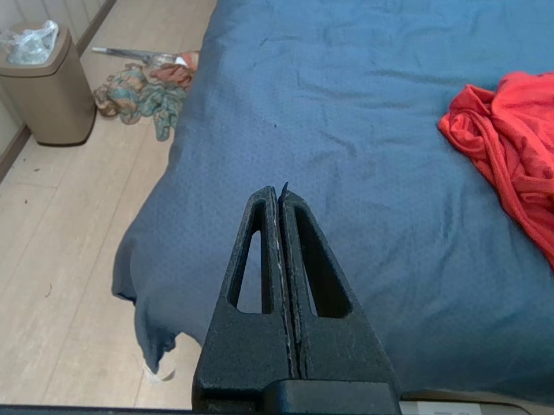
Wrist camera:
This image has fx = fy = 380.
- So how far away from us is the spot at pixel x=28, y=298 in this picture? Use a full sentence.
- The z-distance from the camera to the spot at pixel x=28, y=298 is 99.6 cm.
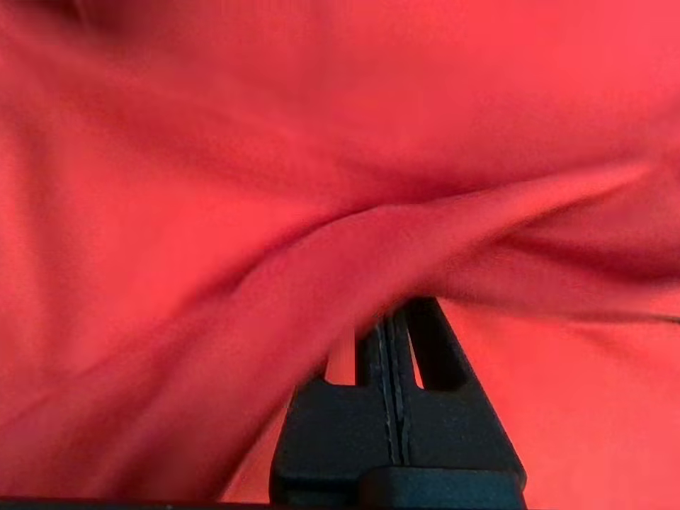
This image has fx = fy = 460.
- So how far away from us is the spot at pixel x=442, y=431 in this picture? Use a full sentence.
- The z-distance from the camera to the spot at pixel x=442, y=431 is 7.4 cm.
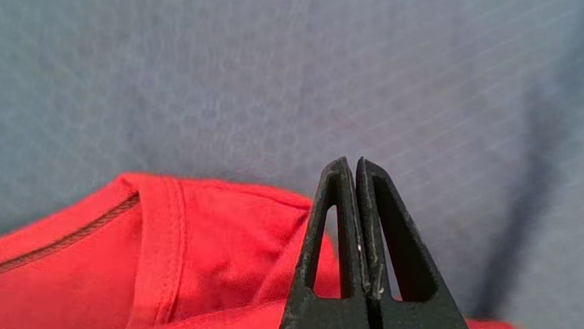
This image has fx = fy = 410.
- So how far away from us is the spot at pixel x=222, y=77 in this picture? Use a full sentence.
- The z-distance from the camera to the spot at pixel x=222, y=77 is 17.2 cm.
